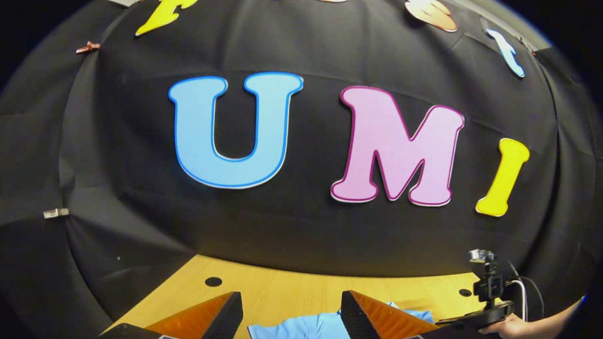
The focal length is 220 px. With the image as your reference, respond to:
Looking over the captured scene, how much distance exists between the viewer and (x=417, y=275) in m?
0.596

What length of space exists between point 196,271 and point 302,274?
0.351 m

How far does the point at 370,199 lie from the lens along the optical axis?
51.2 cm

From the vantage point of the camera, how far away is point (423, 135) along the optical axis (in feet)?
1.550

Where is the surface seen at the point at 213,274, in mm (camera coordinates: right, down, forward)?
(-279, 363, 558)

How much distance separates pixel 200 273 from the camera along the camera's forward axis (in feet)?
1.810

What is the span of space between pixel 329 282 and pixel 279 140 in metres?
0.508

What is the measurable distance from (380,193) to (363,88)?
291mm

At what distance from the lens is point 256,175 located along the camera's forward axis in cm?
50.3

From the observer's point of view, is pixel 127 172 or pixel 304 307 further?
pixel 127 172

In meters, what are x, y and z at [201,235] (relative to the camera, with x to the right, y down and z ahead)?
(-0.310, 0.223, 0.584)

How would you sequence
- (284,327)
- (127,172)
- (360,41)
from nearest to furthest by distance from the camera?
(284,327), (360,41), (127,172)

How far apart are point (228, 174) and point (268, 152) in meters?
0.115

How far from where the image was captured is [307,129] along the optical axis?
0.483 m

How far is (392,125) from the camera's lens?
0.471 metres

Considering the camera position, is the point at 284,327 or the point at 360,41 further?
the point at 360,41

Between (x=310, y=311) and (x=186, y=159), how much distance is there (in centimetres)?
55.0

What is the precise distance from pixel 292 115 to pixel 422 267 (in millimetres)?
679

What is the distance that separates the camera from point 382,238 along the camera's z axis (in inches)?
21.56

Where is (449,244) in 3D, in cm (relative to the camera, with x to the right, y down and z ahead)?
(49.3, 25.8, 54.4)

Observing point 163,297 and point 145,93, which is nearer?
point 163,297

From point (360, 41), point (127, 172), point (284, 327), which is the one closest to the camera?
point (284, 327)

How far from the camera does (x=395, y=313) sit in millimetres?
87
